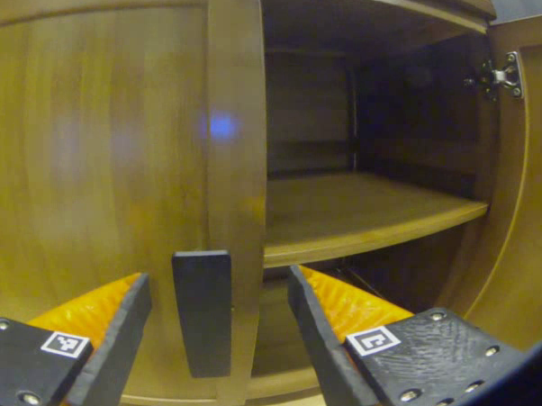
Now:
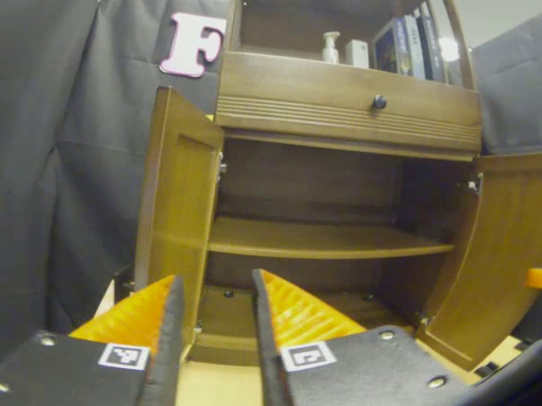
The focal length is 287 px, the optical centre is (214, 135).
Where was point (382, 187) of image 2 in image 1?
[327, 106]
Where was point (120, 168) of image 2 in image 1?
out of view
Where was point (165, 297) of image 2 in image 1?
on the gripper
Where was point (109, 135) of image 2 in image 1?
out of view
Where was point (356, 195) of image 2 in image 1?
[290, 120]
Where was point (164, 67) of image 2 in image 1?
hidden
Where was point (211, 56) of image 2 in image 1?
out of view
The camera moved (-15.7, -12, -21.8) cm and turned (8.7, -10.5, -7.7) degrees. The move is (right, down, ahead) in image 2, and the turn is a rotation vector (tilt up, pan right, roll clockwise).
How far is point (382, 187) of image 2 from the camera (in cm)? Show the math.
Same point in image 1: (327, 106)
Lens distortion: too large to triangulate
Estimated depth ≈ 72.6 cm
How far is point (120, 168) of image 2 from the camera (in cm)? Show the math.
Same point in image 1: out of view, so can't triangulate
Estimated depth ≈ 99.5 cm
